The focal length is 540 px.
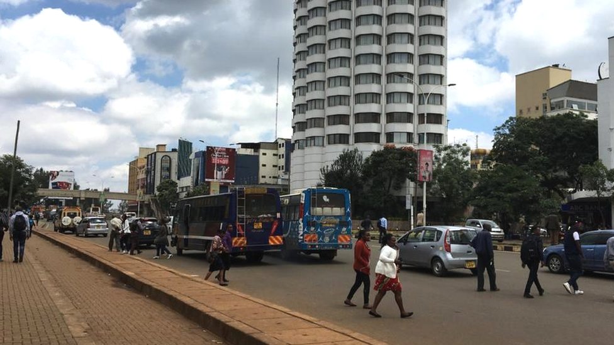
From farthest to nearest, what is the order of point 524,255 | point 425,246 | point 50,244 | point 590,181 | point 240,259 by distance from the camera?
point 590,181, point 50,244, point 240,259, point 425,246, point 524,255

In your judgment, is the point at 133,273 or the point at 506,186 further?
the point at 506,186

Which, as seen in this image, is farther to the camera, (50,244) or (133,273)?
(50,244)

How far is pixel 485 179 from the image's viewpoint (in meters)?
48.6

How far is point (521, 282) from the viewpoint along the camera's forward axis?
14.6 m

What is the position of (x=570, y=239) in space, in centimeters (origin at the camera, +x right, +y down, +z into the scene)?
(609, 154, 1255)

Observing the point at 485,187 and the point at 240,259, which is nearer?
the point at 240,259

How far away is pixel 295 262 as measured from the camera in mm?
20656

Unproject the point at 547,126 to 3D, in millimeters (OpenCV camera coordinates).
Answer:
(26272, -5027, 59375)

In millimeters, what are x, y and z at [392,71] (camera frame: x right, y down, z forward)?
(12517, -14672, 79062)

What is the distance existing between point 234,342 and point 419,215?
34.1 meters

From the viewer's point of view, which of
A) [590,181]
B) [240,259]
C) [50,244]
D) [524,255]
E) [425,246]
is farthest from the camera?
[590,181]

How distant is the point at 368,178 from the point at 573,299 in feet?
204

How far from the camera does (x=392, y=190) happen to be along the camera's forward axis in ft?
246

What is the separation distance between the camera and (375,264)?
19.4 m

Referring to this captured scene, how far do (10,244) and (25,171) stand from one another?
3148 cm

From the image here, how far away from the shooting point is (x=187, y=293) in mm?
10297

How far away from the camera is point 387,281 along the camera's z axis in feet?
30.2

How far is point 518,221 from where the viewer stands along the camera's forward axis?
4981cm

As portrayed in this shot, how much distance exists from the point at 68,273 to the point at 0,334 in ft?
28.8

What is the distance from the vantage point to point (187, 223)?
23.0 meters

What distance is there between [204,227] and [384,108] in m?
61.7

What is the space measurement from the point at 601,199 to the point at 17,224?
42935mm
